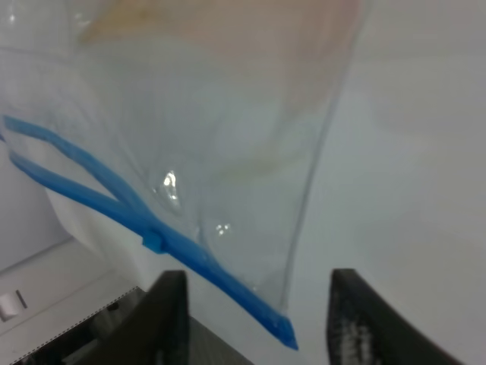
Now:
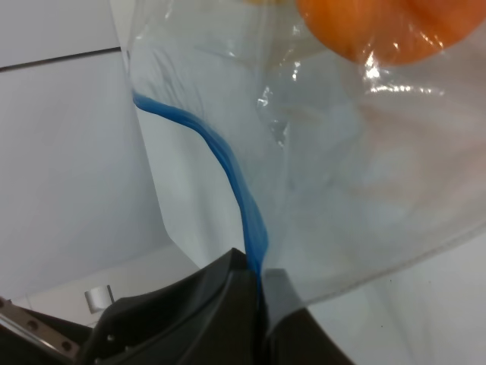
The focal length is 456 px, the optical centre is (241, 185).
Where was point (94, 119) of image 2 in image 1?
out of view
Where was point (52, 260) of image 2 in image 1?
out of view
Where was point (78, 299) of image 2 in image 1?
out of view
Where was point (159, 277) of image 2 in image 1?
[70, 274]
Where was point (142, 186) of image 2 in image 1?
[28, 183]
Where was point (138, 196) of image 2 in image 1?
[26, 193]
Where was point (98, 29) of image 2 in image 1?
out of view
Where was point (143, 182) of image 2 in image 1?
[29, 178]
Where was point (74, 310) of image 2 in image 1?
out of view
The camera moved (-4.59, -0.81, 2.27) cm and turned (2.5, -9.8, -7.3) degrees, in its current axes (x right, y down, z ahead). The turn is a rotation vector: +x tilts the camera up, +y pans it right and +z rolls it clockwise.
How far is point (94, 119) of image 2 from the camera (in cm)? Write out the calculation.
Same point in image 1: out of view, so can't triangulate
Depth ~ 72.1 cm
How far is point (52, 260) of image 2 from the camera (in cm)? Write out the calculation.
Same point in image 1: out of view, so can't triangulate
Depth ~ 79.3 cm
